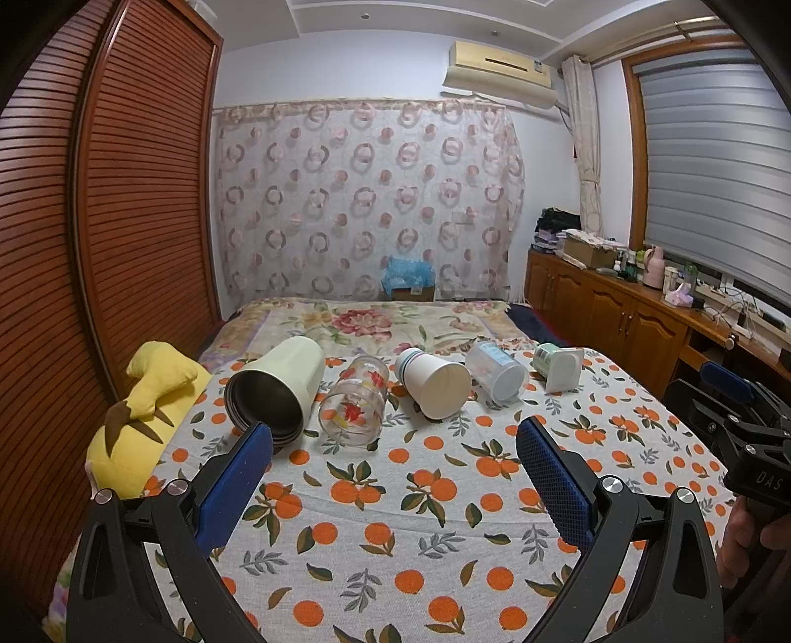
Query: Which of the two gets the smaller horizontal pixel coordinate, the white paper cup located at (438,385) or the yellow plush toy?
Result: the yellow plush toy
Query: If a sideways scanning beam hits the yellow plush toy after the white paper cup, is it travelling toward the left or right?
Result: left
